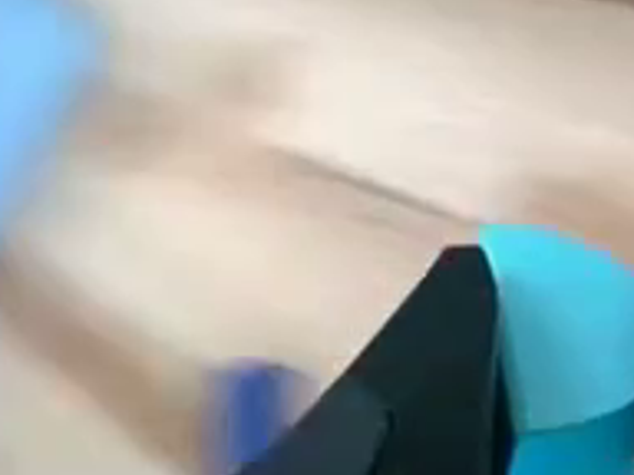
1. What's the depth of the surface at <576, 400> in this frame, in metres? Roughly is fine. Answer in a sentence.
I'd estimate 0.09 m.
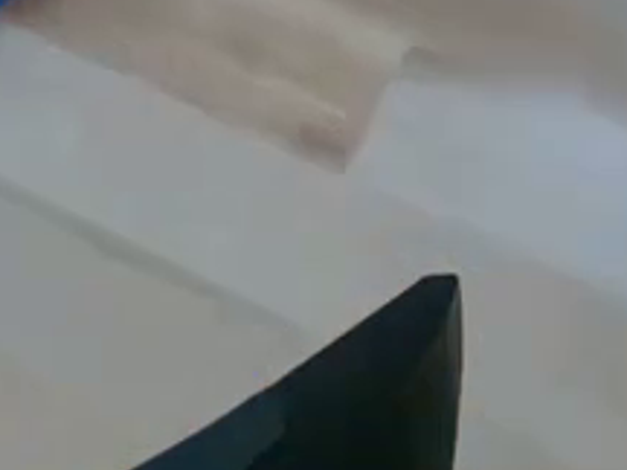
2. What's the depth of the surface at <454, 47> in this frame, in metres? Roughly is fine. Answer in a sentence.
I'd estimate 0.27 m.
